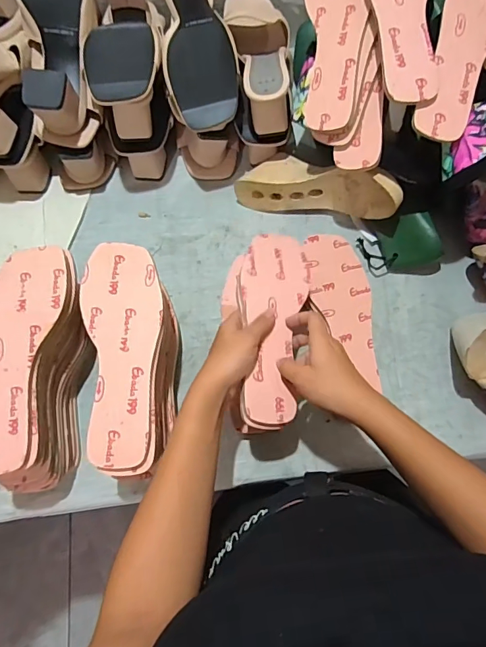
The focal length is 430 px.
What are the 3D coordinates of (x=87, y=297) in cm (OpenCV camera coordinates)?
(-16.9, -2.9, 48.1)

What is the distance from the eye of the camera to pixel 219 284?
2.016 feet

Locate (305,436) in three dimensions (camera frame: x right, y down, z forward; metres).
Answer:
(0.080, 0.144, 0.545)

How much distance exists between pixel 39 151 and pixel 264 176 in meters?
0.332

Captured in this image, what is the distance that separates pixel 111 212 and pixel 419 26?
1.528 feet

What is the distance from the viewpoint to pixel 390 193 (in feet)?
1.720

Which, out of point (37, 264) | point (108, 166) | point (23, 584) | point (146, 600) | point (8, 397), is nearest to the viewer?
point (146, 600)

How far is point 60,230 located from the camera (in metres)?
0.645

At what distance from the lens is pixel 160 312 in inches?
18.62

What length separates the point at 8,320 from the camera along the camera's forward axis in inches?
18.76

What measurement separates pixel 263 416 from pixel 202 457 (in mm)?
81

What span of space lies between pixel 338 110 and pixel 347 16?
11.4 centimetres

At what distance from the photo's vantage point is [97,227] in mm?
651

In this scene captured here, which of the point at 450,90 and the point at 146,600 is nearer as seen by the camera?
the point at 146,600

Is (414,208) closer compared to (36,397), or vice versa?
(36,397)

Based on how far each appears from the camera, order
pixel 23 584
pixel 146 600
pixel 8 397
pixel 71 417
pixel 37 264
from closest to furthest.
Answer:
pixel 146 600, pixel 8 397, pixel 37 264, pixel 71 417, pixel 23 584

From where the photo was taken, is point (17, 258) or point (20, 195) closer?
point (17, 258)

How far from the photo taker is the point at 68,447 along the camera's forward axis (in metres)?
0.528

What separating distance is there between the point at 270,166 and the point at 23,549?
4.021 feet

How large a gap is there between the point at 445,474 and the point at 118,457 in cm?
30.2

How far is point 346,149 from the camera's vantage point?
522 mm

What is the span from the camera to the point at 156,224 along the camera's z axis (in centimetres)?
65.5

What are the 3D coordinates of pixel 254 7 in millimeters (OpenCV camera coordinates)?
(18, -462, 630)
